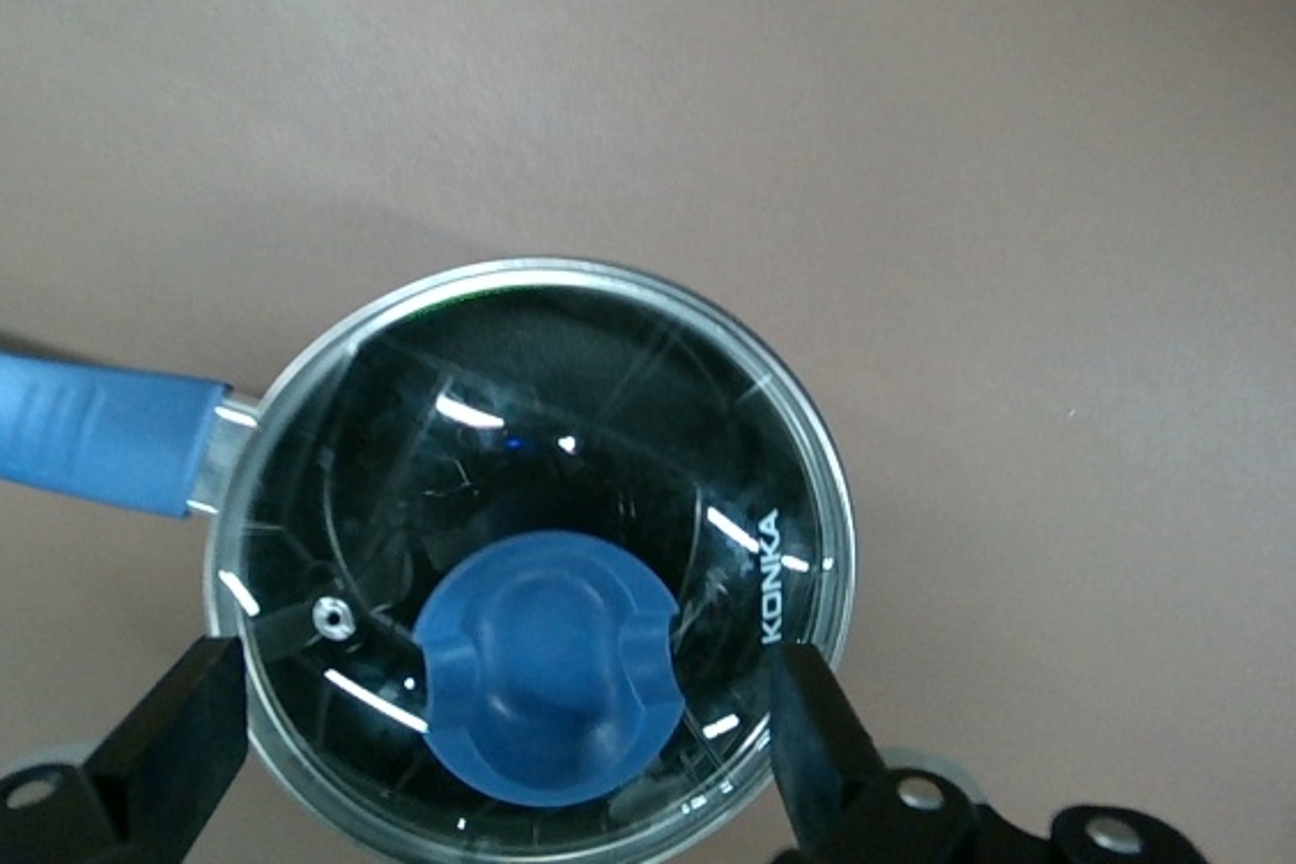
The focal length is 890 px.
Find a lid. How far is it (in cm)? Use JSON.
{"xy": [522, 405], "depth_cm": 23.8}
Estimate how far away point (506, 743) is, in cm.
18.9
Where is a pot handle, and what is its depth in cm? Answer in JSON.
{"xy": [97, 433], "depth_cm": 22.8}
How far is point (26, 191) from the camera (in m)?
0.300
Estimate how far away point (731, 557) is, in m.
0.241
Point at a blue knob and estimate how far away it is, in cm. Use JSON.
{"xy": [543, 635], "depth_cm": 19.1}
